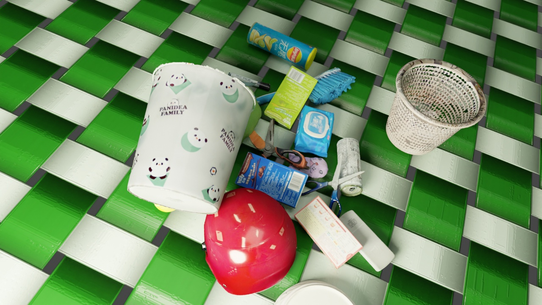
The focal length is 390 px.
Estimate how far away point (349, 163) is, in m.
0.971
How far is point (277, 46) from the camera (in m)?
1.168
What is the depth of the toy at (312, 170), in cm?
99.6
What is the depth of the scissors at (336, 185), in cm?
94.7
